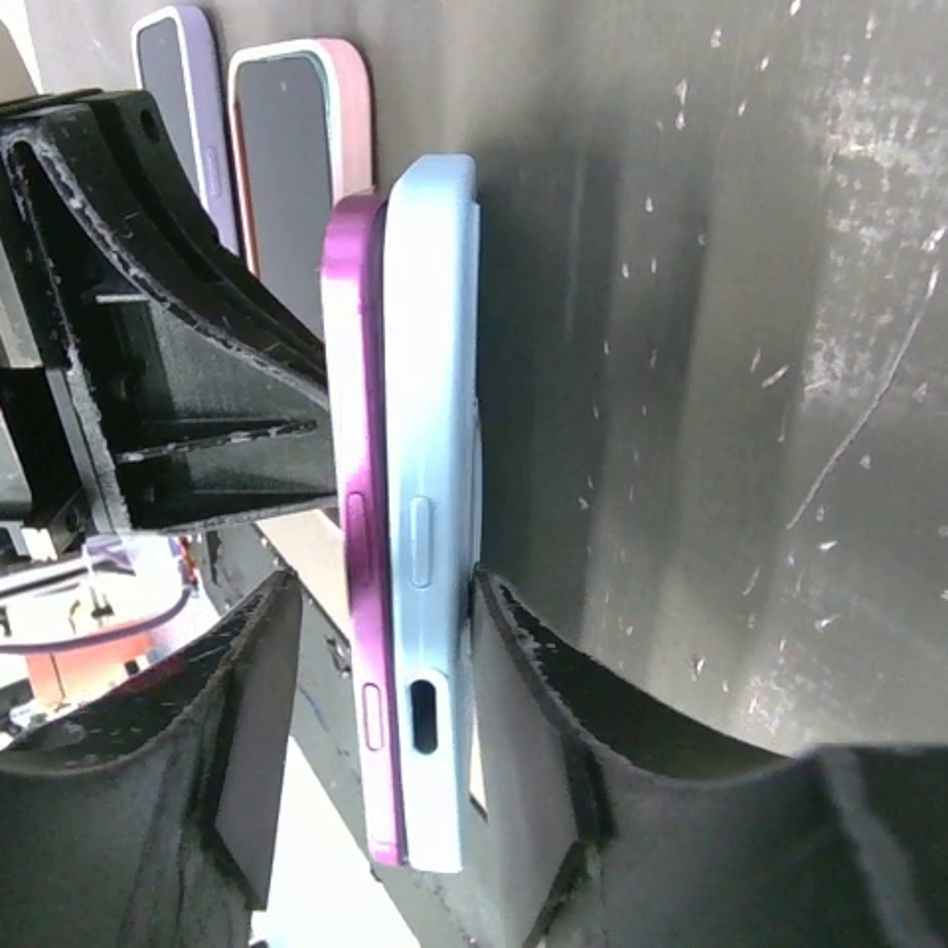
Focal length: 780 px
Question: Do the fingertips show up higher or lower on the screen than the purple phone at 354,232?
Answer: lower

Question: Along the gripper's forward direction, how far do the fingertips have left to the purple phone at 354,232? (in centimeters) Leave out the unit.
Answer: 2.8

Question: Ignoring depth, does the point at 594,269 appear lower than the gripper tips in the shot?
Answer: no

